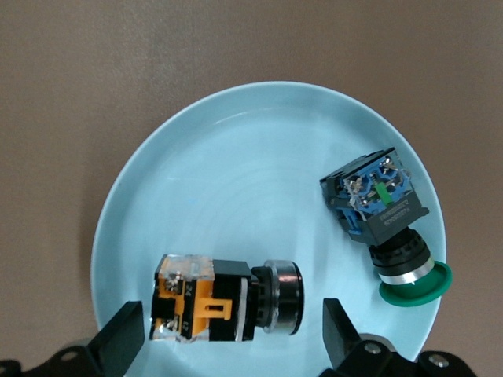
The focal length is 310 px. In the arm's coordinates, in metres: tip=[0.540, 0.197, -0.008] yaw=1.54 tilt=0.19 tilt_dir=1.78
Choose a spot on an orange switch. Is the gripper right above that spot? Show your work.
Orange switch: pixel (224, 301)
Where the gripper would land: (234, 306)
Gap right in the image ≈ -0.008 m
Gap up in the image ≈ 0.018 m
Image right, in the arm's axes = (cos(yaw), sin(yaw)) = (cos(1.54), sin(1.54)) = (0.031, 1.000)
Image up, in the arm's axes = (-sin(yaw), cos(yaw)) = (-1.000, 0.031)
Move = gap right × image right + gap up × image up = -0.008 × (0.031, 1.000) + 0.018 × (-1.000, 0.031) = (-0.018, -0.007) m
New position = tip + move = (0.540, 0.197) + (-0.018, -0.007) = (0.522, 0.190) m
Length of the move = √((-0.018)² + (-0.007)²) = 0.019 m
Lined up (within 0.02 m)? 0.019 < 0.02, so yes
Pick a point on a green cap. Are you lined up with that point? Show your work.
Green cap: pixel (416, 289)
Where the gripper would land: (234, 306)
Gap right in the image ≈ 0.095 m
Gap up in the image ≈ 0.010 m
Image right, in the arm's axes = (cos(yaw), sin(yaw)) = (cos(1.54), sin(1.54)) = (0.031, 1.000)
Image up, in the arm's axes = (-sin(yaw), cos(yaw)) = (-1.000, 0.031)
Move = gap right × image right + gap up × image up = 0.095 × (0.031, 1.000) + 0.010 × (-1.000, 0.031) = (-0.007, 0.095) m
New position = tip + move = (0.540, 0.197) + (-0.007, 0.095) = (0.533, 0.292) m
Length of the move = √((-0.007)² + 0.095²) = 0.095 m
Lined up (within 0.02 m)? 0.095 ≥ 0.02, so no
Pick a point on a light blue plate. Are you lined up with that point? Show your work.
Light blue plate: pixel (235, 172)
Where the gripper would land: (234, 306)
Gap right in the image ≈ 0.003 m
Gap up in the image ≈ 0.073 m
Image right, in the arm's axes = (cos(yaw), sin(yaw)) = (cos(1.54), sin(1.54)) = (0.031, 1.000)
Image up, in the arm's axes = (-sin(yaw), cos(yaw)) = (-1.000, 0.031)
Move = gap right × image right + gap up × image up = 0.003 × (0.031, 1.000) + 0.073 × (-1.000, 0.031) = (-0.073, 0.005) m
New position = tip + move = (0.540, 0.197) + (-0.073, 0.005) = (0.467, 0.202) m
Length of the move = √((-0.073)² + 0.005²) = 0.073 m
Lined up (within 0.02 m)? 0.073 ≥ 0.02, so no
